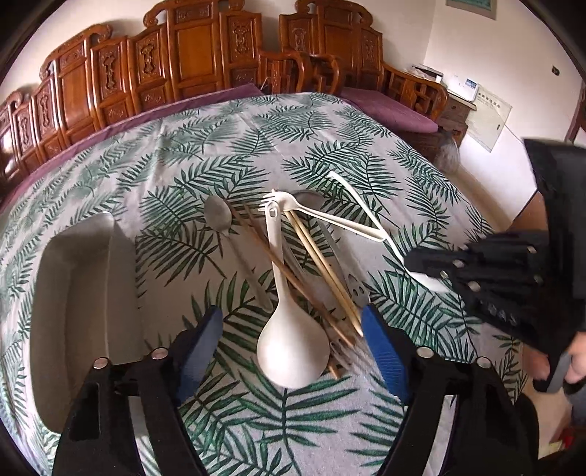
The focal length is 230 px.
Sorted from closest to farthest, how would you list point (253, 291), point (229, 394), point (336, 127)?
point (229, 394) < point (253, 291) < point (336, 127)

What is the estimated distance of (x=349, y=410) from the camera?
0.139 m

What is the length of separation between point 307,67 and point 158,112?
687mm

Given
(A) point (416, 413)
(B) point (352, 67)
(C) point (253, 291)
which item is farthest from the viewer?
(B) point (352, 67)

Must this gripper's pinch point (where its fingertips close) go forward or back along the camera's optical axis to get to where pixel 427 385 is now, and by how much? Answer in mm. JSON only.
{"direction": "back", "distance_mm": 75}

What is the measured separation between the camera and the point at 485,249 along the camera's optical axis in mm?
126

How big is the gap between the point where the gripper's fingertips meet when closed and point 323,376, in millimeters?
74

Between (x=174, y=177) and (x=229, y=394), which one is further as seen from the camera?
(x=174, y=177)

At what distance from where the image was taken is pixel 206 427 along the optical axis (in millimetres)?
122

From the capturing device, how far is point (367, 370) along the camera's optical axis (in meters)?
0.158

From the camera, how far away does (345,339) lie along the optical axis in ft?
0.568

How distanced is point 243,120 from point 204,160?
0.534 feet

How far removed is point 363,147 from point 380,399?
386mm

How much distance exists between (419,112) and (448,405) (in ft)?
4.473

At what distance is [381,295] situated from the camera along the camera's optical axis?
201mm

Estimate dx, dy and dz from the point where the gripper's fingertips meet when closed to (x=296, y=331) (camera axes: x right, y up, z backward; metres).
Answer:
(0.003, -0.023, -0.020)

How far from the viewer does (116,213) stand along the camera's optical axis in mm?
239

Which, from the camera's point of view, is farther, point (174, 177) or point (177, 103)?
point (177, 103)

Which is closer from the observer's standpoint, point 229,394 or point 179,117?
point 229,394

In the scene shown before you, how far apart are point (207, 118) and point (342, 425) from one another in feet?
1.848

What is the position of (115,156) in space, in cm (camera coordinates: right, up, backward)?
(-36.7, 19.3, -33.1)

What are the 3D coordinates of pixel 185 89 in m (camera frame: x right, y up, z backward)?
(-0.543, 0.807, -0.829)

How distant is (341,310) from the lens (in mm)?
190

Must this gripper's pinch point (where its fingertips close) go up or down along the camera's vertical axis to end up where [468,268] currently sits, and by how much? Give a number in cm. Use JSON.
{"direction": "up", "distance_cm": 2.2}

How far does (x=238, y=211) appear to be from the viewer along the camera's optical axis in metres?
0.252

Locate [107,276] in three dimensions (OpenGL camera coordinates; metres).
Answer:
(-0.144, -0.021, -0.131)
